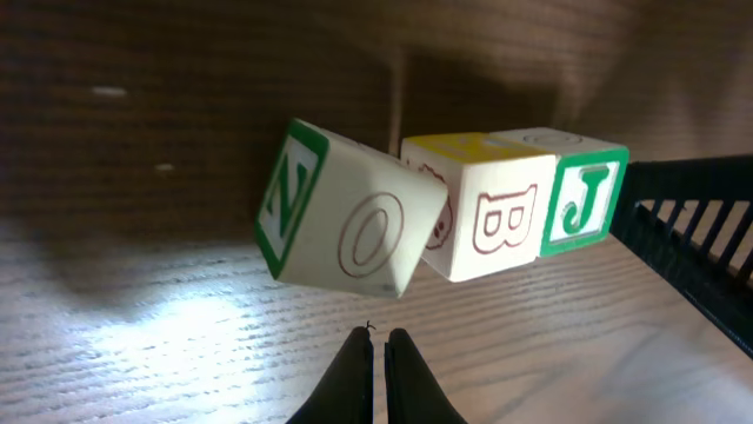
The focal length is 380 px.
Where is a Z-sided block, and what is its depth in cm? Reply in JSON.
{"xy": [348, 212], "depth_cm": 7.4}
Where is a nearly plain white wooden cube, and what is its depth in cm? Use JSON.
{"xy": [495, 171], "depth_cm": 8.7}
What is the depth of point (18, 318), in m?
0.08
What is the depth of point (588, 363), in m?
0.21
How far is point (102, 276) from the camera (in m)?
0.09
